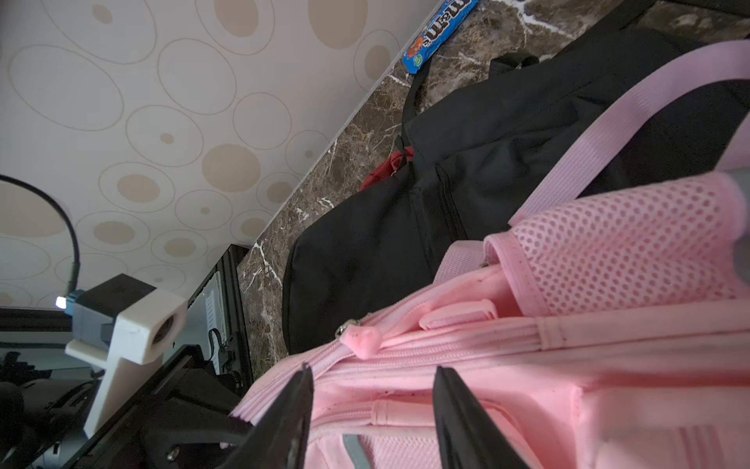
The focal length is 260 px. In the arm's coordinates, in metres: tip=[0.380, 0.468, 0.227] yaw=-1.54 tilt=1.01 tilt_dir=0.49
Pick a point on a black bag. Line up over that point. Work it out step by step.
Black bag: pixel (490, 139)
Where the gripper would land: (418, 376)
Gap right in the image ~ 0.039 m
Gap up in the image ~ 0.183 m
Image right, in the arm's axes = (cos(yaw), sin(yaw)) = (cos(-1.54), sin(-1.54)) = (0.031, -1.000)
Image up, in the arm's axes = (-sin(yaw), cos(yaw)) = (1.000, 0.031)
Move = gap right * image right + gap up * image up = 0.039 * (0.031, -1.000) + 0.183 * (1.000, 0.031) = (0.184, -0.033) m
Goal = tip + move = (0.380, 0.468) + (0.184, -0.033) = (0.564, 0.435) m
Distance to move = sqrt(0.184**2 + (-0.033)**2) = 0.187 m
Lined up to begin with (within 0.02 m)? 0.187 >= 0.02, so no
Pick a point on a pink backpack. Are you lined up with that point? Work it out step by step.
Pink backpack: pixel (587, 316)
Where the gripper would land: (418, 376)
Gap right in the image ~ 0.069 m
Gap up in the image ~ 0.022 m
Image right, in the arm's axes = (cos(yaw), sin(yaw)) = (cos(-1.54), sin(-1.54)) = (0.031, -1.000)
Image up, in the arm's axes = (-sin(yaw), cos(yaw)) = (1.000, 0.031)
Move = gap right * image right + gap up * image up = 0.069 * (0.031, -1.000) + 0.022 * (1.000, 0.031) = (0.024, -0.068) m
Goal = tip + move = (0.380, 0.468) + (0.024, -0.068) = (0.404, 0.400) m
Distance to move = sqrt(0.024**2 + (-0.068)**2) = 0.072 m
Lined up (within 0.02 m)? 0.072 >= 0.02, so no
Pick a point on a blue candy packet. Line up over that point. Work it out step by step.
Blue candy packet: pixel (420, 54)
Where the gripper would land: (418, 376)
Gap right in the image ~ -0.039 m
Gap up in the image ~ 0.408 m
Image right, in the arm's axes = (cos(yaw), sin(yaw)) = (cos(-1.54), sin(-1.54)) = (0.031, -1.000)
Image up, in the arm's axes = (-sin(yaw), cos(yaw)) = (1.000, 0.031)
Move = gap right * image right + gap up * image up = -0.039 * (0.031, -1.000) + 0.408 * (1.000, 0.031) = (0.407, 0.052) m
Goal = tip + move = (0.380, 0.468) + (0.407, 0.052) = (0.787, 0.520) m
Distance to move = sqrt(0.407**2 + 0.052**2) = 0.410 m
Lined up to begin with (within 0.02 m)? 0.410 >= 0.02, so no
